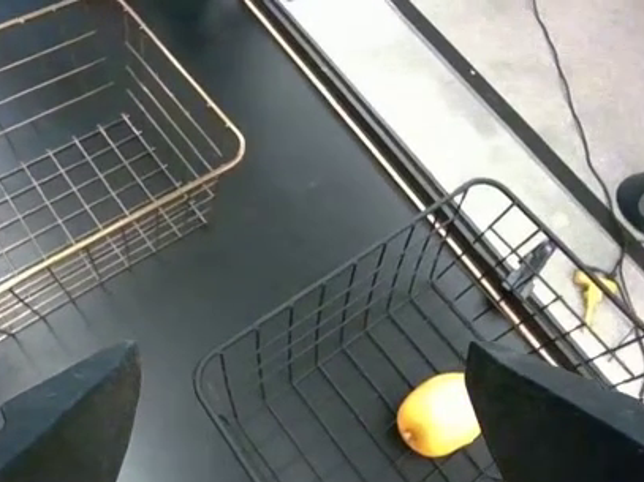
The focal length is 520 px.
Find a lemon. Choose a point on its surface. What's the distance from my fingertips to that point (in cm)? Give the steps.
Where the fingertips would meet: at (319, 373), depth: about 10.9 cm
Lemon: at (437, 421), depth: about 39.2 cm
Ahead = object depth - fingertip depth = 39.2 - 10.9 = 28.3 cm
Right of the fingertips: about 11.7 cm
Down from the fingertips: about 8.5 cm
Total distance = sqrt(ahead^2 + right^2 + down^2) = sqrt(28.3^2 + 11.7^2 + 8.5^2) = 31.8 cm
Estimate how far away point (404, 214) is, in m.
0.54
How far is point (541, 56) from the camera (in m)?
1.84
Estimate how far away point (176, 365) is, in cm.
45.2
